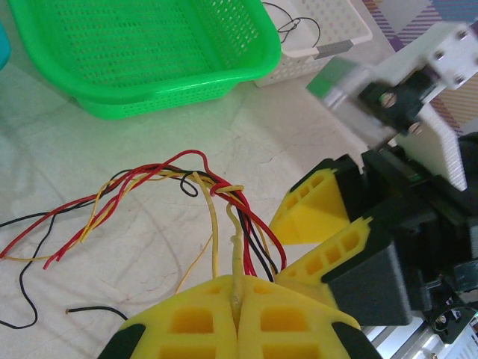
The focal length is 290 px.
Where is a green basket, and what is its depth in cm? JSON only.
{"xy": [130, 57], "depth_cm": 37.5}
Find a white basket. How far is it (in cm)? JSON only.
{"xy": [344, 29], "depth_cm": 49.8}
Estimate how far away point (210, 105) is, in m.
0.402
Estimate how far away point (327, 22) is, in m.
0.518
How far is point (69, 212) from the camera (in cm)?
28.9
